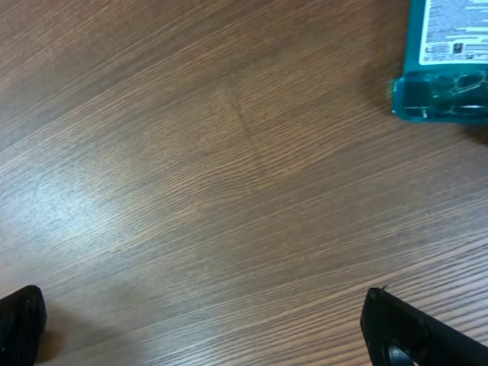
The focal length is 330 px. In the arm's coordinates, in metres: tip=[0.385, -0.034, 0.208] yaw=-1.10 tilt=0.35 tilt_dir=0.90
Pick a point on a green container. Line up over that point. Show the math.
Green container: pixel (455, 86)
Where the gripper would land: (240, 193)
Offset right in the picture ≈ 0.155 m
Offset up in the picture ≈ 0.088 m
Picture right, in the arm's axes = (cos(yaw), sin(yaw)) = (cos(-1.10), sin(-1.10)) = (0.454, -0.891)
Picture up, in the arm's axes = (-sin(yaw), cos(yaw)) = (0.891, 0.454)
Move = offset right × picture right + offset up × picture up = 0.155 × (0.454, -0.891) + 0.088 × (0.891, 0.454) = (0.149, -0.098) m
Target = tip + move = (0.385, -0.034) + (0.149, -0.098) = (0.534, -0.132) m
Distance to move = √(0.149² + (-0.098)²) = 0.178 m
Lined up before the move (within 0.02 m)? 0.178 ≥ 0.02, so no
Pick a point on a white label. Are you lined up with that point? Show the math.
White label: pixel (469, 25)
Where the gripper would land: (240, 193)
Offset right in the picture ≈ 0.161 m
Offset up in the picture ≈ 0.130 m
Picture right, in the arm's axes = (cos(yaw), sin(yaw)) = (cos(-1.10), sin(-1.10)) = (0.454, -0.891)
Picture up, in the arm's axes = (-sin(yaw), cos(yaw)) = (0.891, 0.454)
Move = offset right × picture right + offset up × picture up = 0.161 × (0.454, -0.891) + 0.130 × (0.891, 0.454) = (0.189, -0.084) m
Target = tip + move = (0.385, -0.034) + (0.189, -0.084) = (0.574, -0.118) m
Distance to move = √(0.189² + (-0.084)²) = 0.207 m
Lined up (within 0.02 m)? 0.207 ≥ 0.02, so no
